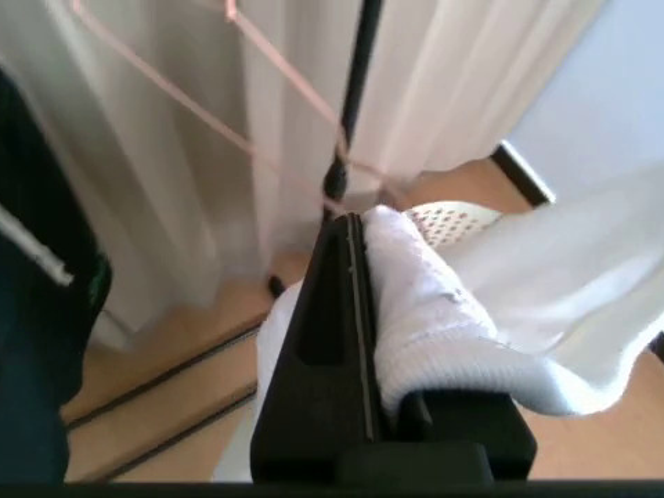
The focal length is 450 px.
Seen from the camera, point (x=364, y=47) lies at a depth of 43.8 centimeters.
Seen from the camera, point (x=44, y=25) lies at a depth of 48.9 centimeters.
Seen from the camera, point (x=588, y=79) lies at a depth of 127.5 centimeters.
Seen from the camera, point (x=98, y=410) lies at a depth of 120.5 centimeters.
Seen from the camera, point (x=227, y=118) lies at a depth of 77.8 centimeters.
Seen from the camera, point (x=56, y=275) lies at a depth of 57.1 centimeters.
